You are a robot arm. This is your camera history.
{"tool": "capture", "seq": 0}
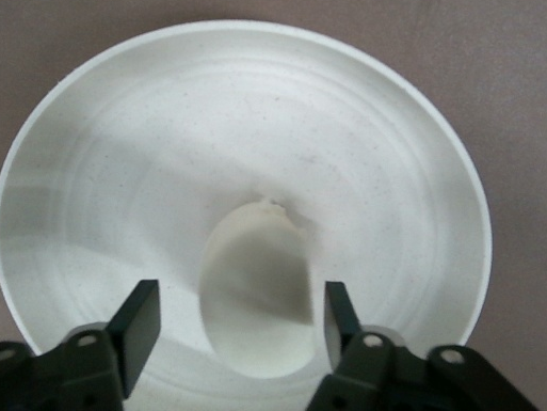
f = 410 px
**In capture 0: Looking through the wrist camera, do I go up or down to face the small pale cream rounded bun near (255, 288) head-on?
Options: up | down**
up

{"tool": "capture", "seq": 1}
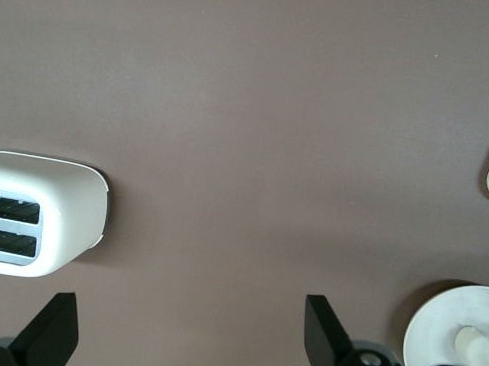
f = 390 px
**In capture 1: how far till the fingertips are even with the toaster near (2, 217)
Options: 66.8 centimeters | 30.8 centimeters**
30.8 centimeters

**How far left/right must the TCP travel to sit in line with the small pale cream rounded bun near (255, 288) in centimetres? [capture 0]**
right 0.6 centimeters

